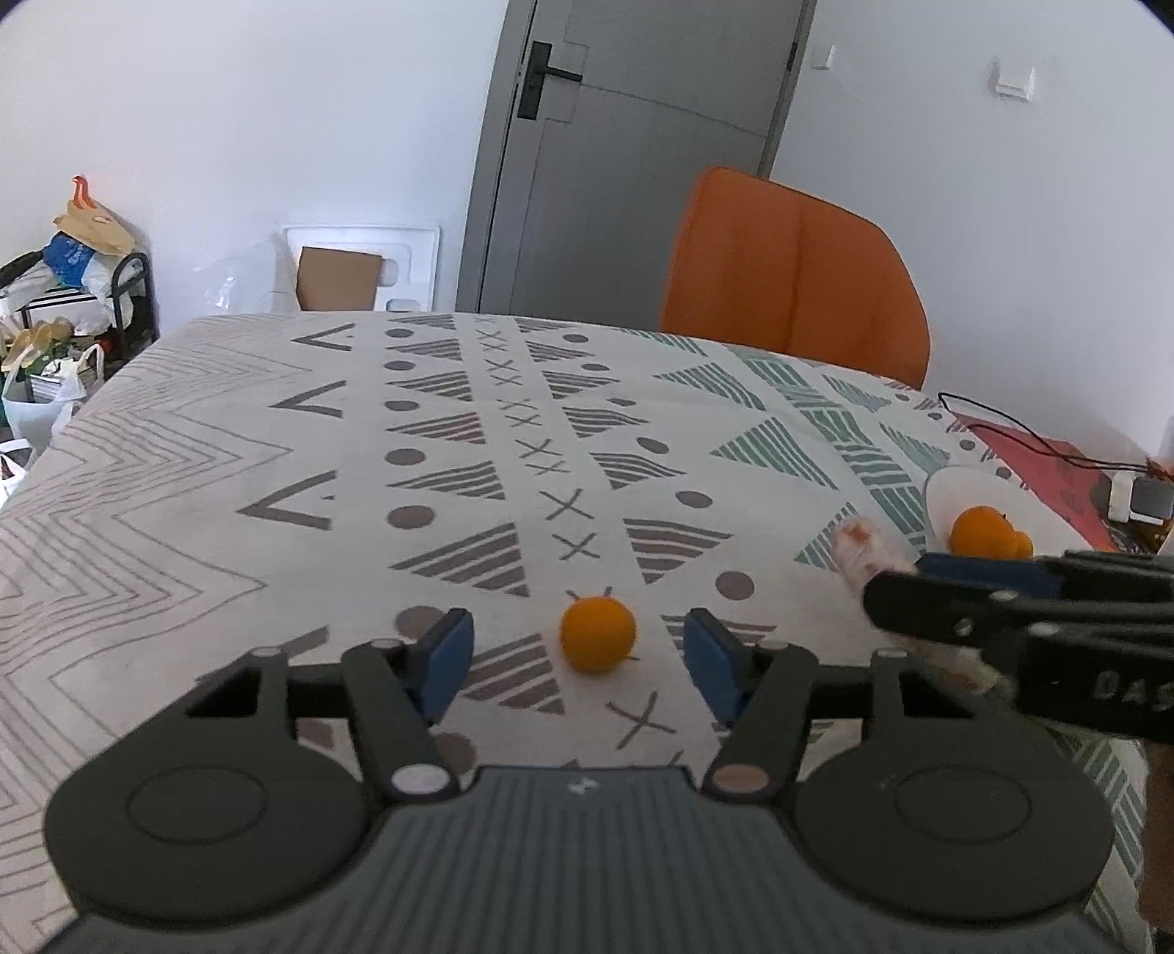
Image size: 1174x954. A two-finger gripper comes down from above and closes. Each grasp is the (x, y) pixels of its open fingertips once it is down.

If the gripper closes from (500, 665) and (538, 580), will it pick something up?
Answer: No

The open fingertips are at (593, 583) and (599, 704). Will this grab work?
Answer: Yes

